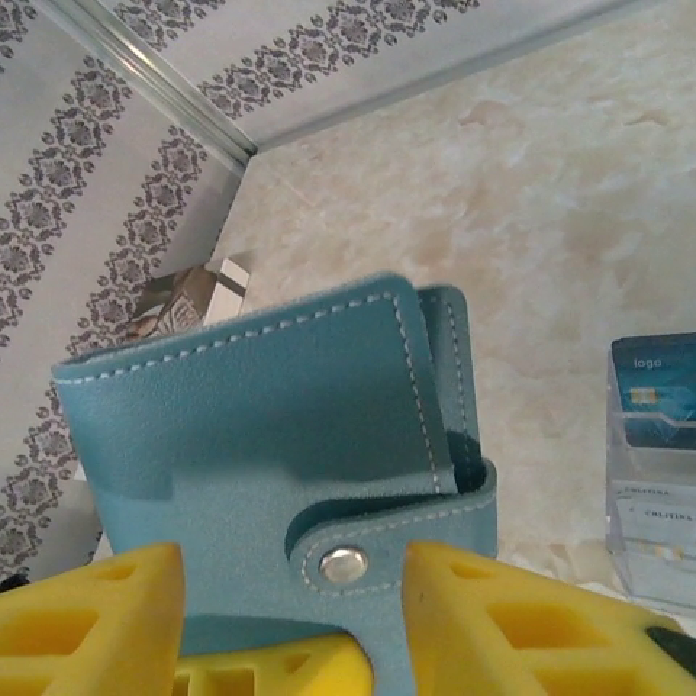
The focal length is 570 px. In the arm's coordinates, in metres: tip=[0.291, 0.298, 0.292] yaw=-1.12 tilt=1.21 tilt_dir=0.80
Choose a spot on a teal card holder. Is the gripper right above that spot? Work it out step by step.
Teal card holder: at (287, 438)
Spot straight below the gripper: (394, 598)
Offset right in the image: about 0.000 m
Offset up in the image: about 0.023 m
Image right, in the arm's axes = (cos(yaw), sin(yaw)) = (cos(-1.12), sin(-1.12)) = (0.436, -0.900)
Image up, in the arm's axes = (-sin(yaw), cos(yaw)) = (0.900, 0.436)
Move = offset right * image right + offset up * image up = 0.000 * (0.436, -0.900) + 0.023 * (0.900, 0.436) = (0.021, 0.010) m
Goal = tip + move = (0.291, 0.298) + (0.021, 0.010) = (0.312, 0.308) m
Distance to move = sqrt(0.021^2 + 0.010^2) = 0.023 m
Lined up (within 0.02 m)? 0.023 >= 0.02, so no
